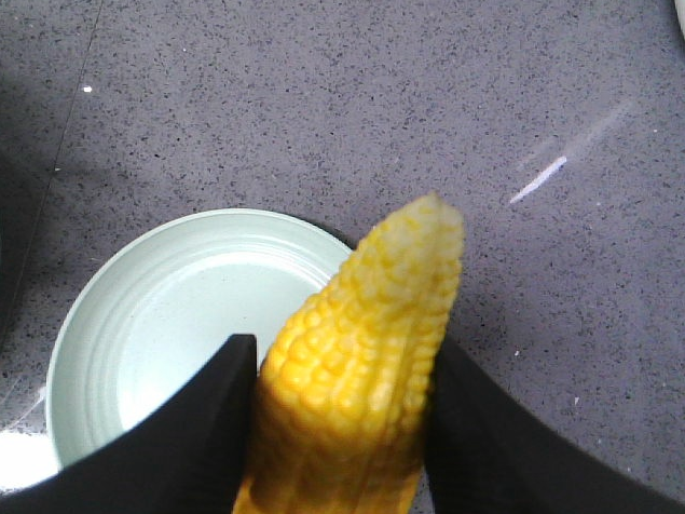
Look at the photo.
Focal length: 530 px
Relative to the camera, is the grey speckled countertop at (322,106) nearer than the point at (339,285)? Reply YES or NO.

NO

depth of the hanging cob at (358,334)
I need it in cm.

9.7 centimetres

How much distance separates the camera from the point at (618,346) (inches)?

14.2 inches

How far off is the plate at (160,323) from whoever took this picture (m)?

0.322 metres

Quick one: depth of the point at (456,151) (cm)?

37.9 centimetres

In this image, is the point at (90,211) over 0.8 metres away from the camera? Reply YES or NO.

NO

